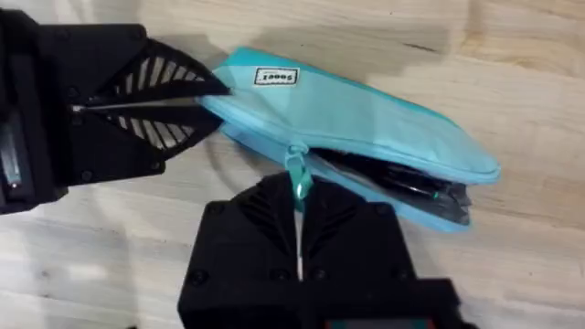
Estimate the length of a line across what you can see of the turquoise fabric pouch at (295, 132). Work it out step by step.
True size ≈ 21.3 cm
Edge pixels: (199, 98), (465, 192)
Size in pixels = √((465 - 199)² + (192 - 98)²) = 282 px
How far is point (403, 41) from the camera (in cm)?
29.0
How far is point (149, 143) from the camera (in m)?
0.20
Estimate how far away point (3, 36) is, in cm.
15.4
